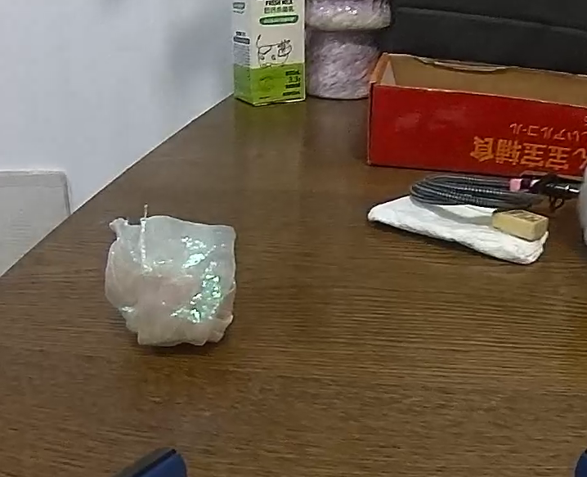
Comparing how far pixel (530, 305) and pixel (468, 110) are from the camera, the farther is pixel (468, 110).
From the lens, pixel (317, 169) is about 522 mm away.
In this photo, of pixel (82, 458) and pixel (145, 20), the one closer to the camera is pixel (82, 458).
